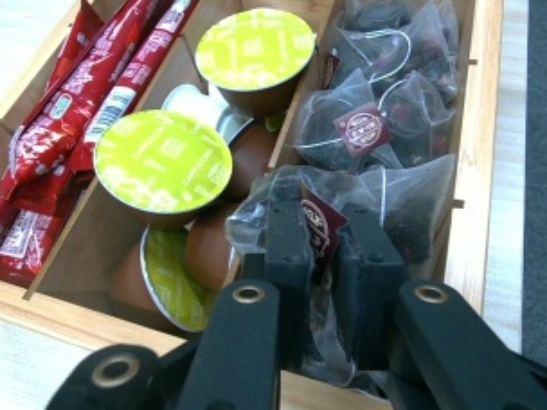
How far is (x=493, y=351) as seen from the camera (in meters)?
0.056

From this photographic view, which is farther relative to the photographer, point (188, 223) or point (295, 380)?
point (188, 223)

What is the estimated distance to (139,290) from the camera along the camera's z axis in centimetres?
16.1

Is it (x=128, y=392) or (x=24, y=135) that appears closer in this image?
(x=128, y=392)

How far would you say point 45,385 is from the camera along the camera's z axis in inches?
7.87

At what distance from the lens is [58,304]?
13.8 cm

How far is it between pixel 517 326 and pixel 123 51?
0.231 meters

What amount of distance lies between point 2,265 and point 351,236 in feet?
0.584

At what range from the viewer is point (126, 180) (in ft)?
0.480

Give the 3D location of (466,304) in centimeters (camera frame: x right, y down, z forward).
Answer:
(3.3, 1.7, 6.6)

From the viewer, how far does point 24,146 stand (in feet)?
0.571

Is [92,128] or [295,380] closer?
[295,380]

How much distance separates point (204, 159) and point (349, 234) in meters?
0.090

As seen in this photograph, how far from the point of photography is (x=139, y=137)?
0.159 meters

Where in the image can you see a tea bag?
[403, 202]

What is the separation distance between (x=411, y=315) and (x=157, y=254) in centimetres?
12.5

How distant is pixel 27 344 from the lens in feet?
0.696

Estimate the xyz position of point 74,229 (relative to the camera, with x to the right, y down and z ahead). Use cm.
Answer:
(-7.8, 1.0, 15.6)
